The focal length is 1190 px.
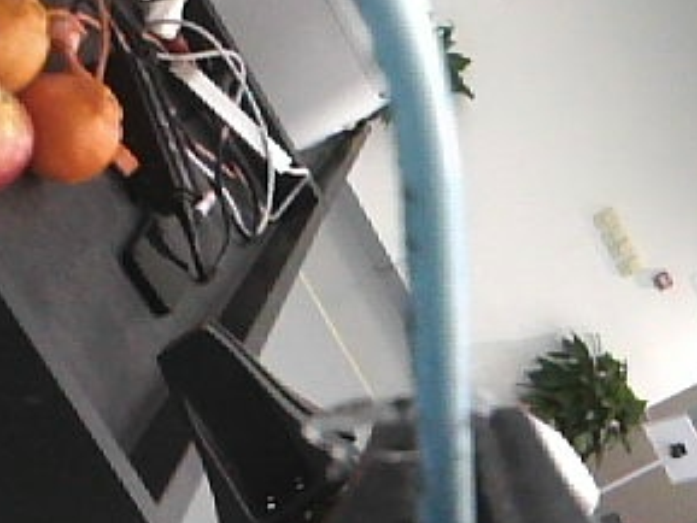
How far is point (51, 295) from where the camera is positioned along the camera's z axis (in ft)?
3.21

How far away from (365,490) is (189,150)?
1433mm

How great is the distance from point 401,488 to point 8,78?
92.9 centimetres

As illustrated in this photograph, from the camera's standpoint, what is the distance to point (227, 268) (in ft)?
4.84

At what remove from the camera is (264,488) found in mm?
426

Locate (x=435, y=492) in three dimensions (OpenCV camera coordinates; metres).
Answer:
(0.007, 0.018, 0.096)

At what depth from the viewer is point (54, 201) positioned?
1077 mm

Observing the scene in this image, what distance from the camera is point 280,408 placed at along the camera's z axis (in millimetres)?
429

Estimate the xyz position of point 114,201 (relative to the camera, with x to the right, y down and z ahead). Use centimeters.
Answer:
(-23.5, -6.1, 122.7)

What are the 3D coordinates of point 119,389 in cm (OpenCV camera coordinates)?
(-18.7, 10.4, 100.8)

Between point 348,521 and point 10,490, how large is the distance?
0.73 metres

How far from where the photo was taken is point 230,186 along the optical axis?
65.62 inches

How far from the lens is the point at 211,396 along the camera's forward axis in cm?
44.1

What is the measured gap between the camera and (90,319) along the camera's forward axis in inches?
40.44

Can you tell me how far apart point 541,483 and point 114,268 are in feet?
3.48

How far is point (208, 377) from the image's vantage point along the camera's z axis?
17.49 inches
